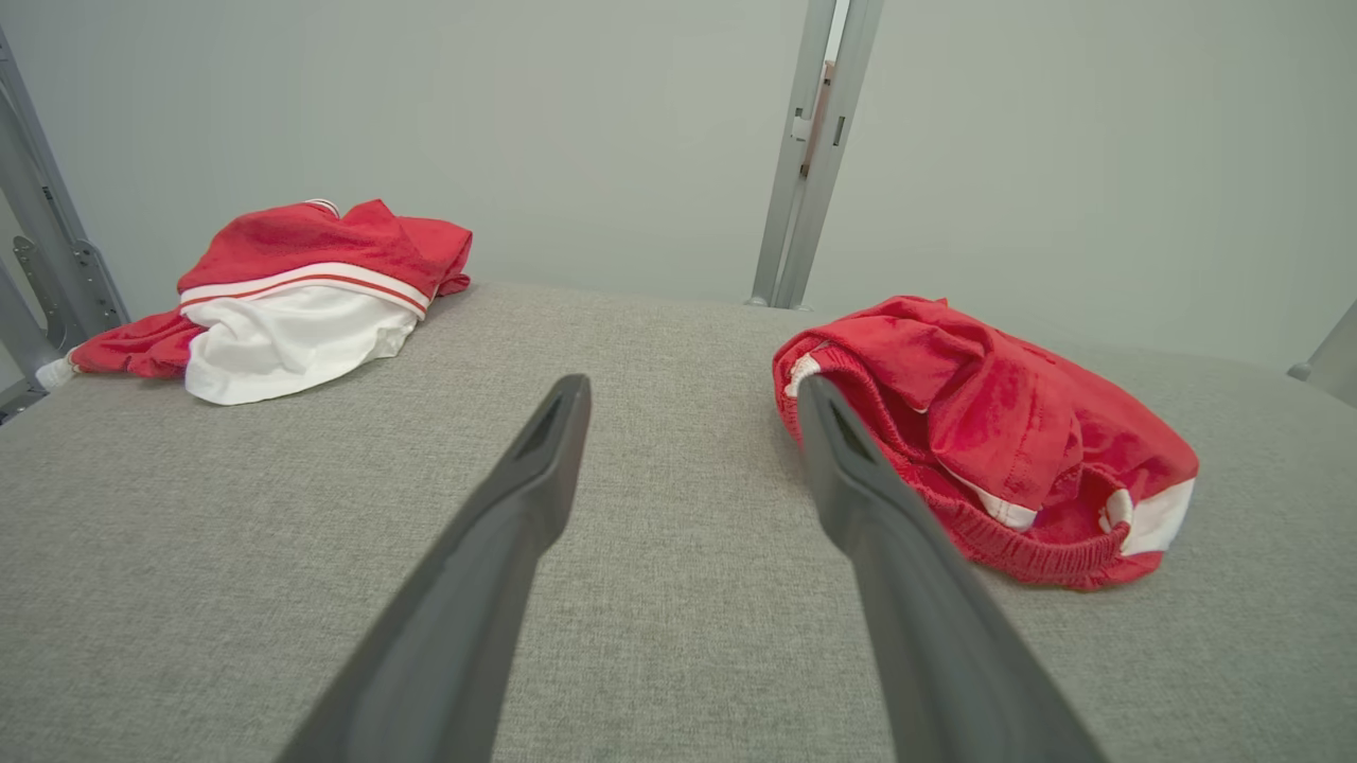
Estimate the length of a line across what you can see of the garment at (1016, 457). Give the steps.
Actual size ≈ 21.1 cm
Endpoints: (790, 341), (1171, 538)
Apparent size = sqrt((1171 - 790)^2 + (538 - 341)^2) = 429 px
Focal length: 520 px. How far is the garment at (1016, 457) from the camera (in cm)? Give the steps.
Depth = focal length * actual size / apparent size = 520 * 21.1 / 429 = 25.6 cm
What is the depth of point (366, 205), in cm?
34.3
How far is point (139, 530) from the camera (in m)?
0.207
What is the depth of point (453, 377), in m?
0.309
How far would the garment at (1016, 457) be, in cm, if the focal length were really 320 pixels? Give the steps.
Depth = focal length * actual size / apparent size = 320 * 21.1 / 429 = 15.7 cm
